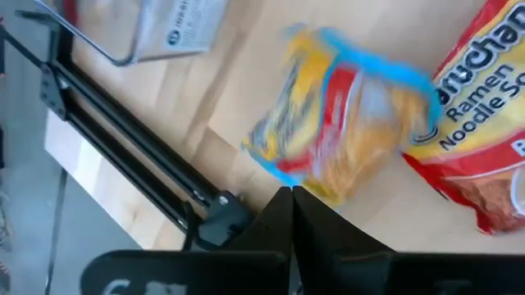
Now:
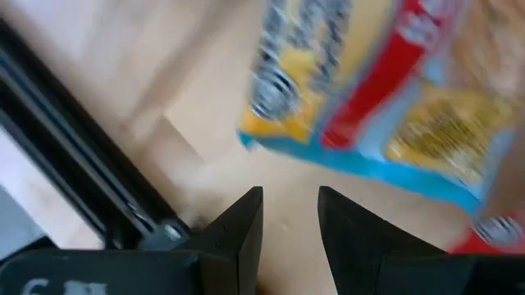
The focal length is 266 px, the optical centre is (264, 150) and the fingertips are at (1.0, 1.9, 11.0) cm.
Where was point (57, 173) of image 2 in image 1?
[145, 183]
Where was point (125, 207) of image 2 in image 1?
[192, 195]
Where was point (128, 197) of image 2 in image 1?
[194, 187]
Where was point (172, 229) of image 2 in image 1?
[223, 198]
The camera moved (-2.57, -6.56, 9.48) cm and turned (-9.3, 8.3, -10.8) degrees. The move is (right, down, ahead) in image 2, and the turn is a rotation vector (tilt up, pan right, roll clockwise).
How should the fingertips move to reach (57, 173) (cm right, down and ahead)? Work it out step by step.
In image 1: (145, 183)
Lens distortion: small
Corrected for the turn = (145, 183) rotated by (9.3, -8.3, 10.8) degrees = (95, 112)
Parallax in y = 112 - 173 = -61 px
Pixels from centre = 112 - 150 = -38 px
Depth = (focal length × move down - pixels from centre × move ahead) / parallax = (266 × (-6.56) - (-38) × 9.48) / (-61) = (-1744.96 - (-360.24)) / (-61) = -1384.72 / (-61) = 22.7 cm
Right of the camera ≈ -17.9 cm
Down from the camera ≈ 2.0 cm
Offset = (right, down, depth) - fingertips = (-17.9, 2.0, 22.7) - (1.0, 1.9, 11.0) = (-18.9, 0.1, 11.7) cm
Would closing now pinch that exact spot? no
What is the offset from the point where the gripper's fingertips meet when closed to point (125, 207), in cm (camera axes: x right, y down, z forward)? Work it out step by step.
In image 1: (192, 195)
Lens distortion: small
Corrected for the turn = (192, 195) rotated by (9.3, -8.3, 10.8) degrees = (146, 134)
Parallax in y = 134 - 207 = -73 px
Pixels from centre = 134 - 150 = -16 px
Depth = (focal length × move down - pixels from centre × move ahead) / parallax = (266 × (-6.56) - (-16) × 9.48) / (-73) = (-1744.96 - (-151.68)) / (-73) = -1593.28 / (-73) = 21.8 cm
Right of the camera ≈ -11.5 cm
Down from the camera ≈ 4.8 cm
Offset = (right, down, depth) - fingertips = (-11.5, 4.8, 21.8) - (1.0, 1.9, 11.0) = (-12.5, 2.9, 10.8) cm
Would closing now pinch that exact spot? no
